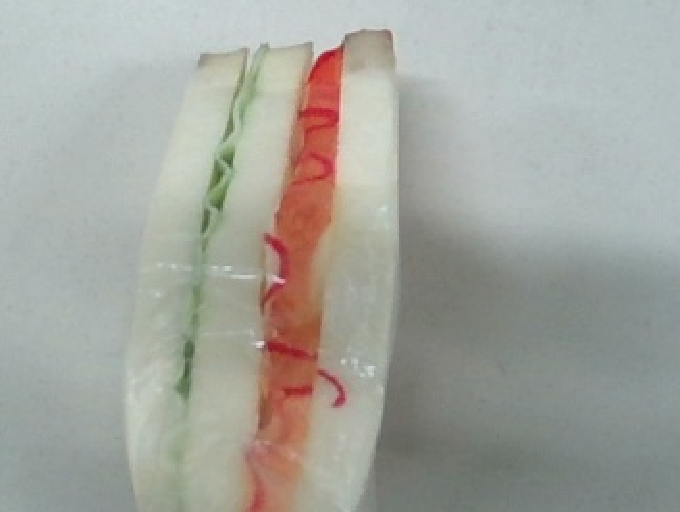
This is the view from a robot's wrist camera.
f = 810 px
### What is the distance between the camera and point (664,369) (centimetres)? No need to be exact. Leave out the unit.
24

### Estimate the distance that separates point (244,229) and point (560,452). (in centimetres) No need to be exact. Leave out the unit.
14

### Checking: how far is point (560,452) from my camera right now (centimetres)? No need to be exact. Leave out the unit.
25

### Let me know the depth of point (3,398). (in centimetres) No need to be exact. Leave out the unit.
25

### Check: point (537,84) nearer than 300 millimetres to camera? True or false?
True.

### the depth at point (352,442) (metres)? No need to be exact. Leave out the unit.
0.13

